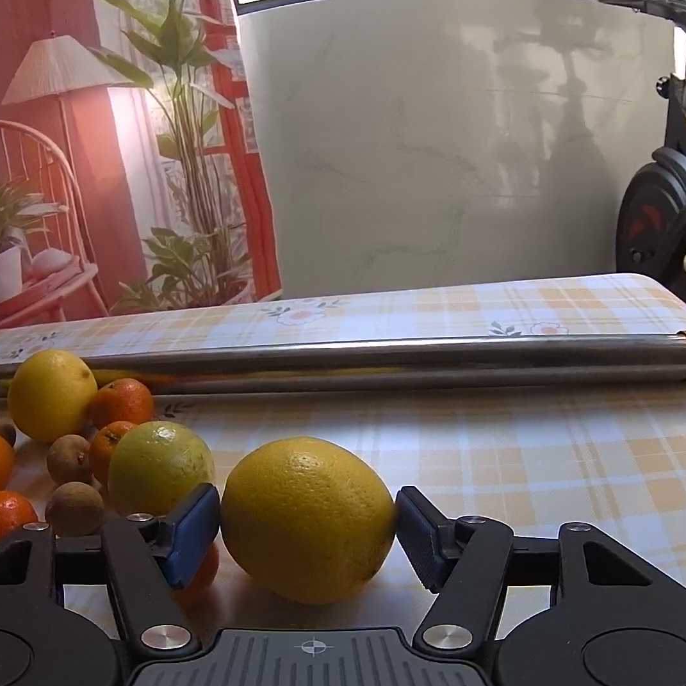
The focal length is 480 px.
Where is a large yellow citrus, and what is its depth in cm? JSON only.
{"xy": [309, 519], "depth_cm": 11.8}
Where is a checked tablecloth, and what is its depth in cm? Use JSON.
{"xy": [586, 449], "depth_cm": 19.6}
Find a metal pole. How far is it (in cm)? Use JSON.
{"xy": [394, 357], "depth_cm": 25.1}
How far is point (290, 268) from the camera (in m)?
1.370
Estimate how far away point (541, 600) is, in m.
0.131
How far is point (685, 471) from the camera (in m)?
0.168
